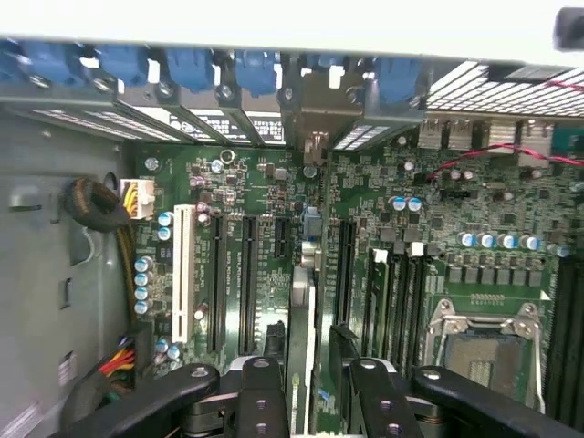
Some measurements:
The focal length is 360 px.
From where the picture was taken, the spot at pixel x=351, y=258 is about 225 millimetres away.
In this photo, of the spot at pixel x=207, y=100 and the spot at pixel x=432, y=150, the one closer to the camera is the spot at pixel x=207, y=100.
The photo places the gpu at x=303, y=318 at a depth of 156 millimetres.
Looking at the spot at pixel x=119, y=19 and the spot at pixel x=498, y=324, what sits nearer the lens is the spot at pixel x=119, y=19.
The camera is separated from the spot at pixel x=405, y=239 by 226 millimetres.
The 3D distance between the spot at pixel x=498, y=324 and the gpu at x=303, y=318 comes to 153 millimetres.
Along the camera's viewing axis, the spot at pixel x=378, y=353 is 234 millimetres out.
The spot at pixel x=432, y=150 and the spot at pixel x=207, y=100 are 154 millimetres apart.
